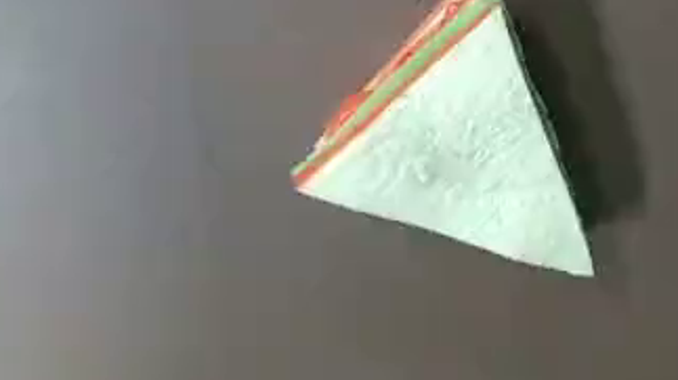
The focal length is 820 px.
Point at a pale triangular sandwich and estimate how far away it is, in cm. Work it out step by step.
Pixel: (439, 148)
Endpoints: (439, 232), (507, 13)
Span in the image = √((507 − 439)² + (232 − 13)²) = 229 px
Real span ≈ 10.2 cm
Depth = focal length × real span / span in the image = 820 × 10.2 / 229 = 36.5 cm
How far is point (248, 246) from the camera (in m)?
0.421
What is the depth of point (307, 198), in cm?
40.8
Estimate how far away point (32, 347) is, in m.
0.449
